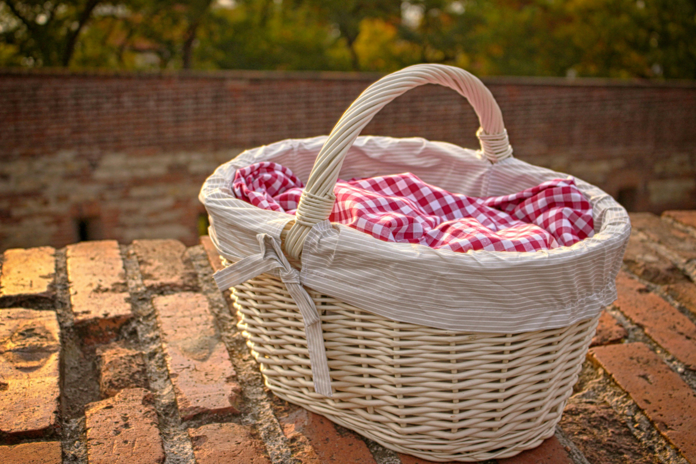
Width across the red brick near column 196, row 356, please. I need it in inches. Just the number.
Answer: 2.6
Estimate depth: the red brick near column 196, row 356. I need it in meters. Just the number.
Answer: 0.883
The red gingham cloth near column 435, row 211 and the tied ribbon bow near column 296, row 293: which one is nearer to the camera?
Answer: tied ribbon bow
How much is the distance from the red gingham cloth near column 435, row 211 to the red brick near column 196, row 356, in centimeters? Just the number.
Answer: 31.6
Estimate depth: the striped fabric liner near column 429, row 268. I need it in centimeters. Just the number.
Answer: 68.3
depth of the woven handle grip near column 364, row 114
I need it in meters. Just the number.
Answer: 0.706
